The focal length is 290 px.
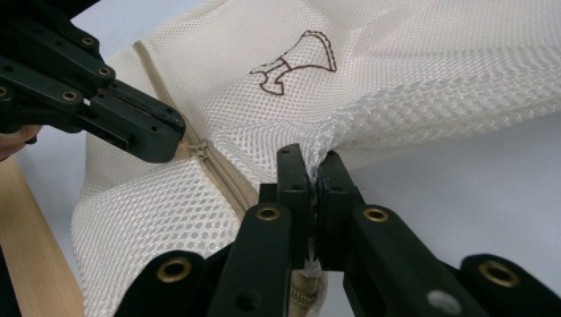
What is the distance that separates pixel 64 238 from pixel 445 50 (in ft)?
1.139

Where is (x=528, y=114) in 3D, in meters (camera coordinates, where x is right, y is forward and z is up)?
(0.112, 0.128, 0.020)

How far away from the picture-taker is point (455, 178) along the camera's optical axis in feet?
0.632

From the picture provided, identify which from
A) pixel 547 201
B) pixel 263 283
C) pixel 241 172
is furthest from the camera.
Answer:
pixel 547 201

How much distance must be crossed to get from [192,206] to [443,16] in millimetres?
272

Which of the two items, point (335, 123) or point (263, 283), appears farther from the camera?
point (335, 123)

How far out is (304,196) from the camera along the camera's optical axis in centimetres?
8.0

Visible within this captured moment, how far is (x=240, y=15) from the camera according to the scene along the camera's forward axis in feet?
1.051

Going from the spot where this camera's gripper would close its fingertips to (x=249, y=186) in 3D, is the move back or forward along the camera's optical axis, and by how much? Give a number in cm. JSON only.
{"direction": "forward", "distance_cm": 2.3}

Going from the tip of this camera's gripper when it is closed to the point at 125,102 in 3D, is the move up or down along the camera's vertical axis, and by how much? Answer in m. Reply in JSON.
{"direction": "up", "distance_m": 0.042}

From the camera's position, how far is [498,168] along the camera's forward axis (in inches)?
7.49

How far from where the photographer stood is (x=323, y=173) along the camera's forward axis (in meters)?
0.090

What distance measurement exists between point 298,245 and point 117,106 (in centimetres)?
13.8

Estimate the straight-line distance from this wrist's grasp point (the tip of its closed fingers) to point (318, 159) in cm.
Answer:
1.5

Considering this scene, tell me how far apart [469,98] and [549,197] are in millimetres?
112

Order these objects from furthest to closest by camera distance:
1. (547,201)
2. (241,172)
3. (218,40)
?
(218,40), (547,201), (241,172)

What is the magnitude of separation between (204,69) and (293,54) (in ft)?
0.316

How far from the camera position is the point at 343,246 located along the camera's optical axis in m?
0.080

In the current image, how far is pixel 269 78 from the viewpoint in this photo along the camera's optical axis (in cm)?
25.3

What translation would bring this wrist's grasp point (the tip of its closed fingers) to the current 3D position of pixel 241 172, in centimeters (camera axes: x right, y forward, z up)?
(-2.8, 3.3, 0.2)

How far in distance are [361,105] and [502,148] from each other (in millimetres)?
145

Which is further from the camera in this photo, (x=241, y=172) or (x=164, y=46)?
(x=164, y=46)

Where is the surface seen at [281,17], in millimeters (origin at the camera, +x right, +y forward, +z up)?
(2, 295, 146)

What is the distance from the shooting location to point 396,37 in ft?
0.844

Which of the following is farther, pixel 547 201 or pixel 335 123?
pixel 547 201

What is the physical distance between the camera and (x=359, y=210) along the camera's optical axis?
73 mm

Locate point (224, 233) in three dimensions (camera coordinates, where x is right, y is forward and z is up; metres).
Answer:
(-0.023, 0.122, -0.031)
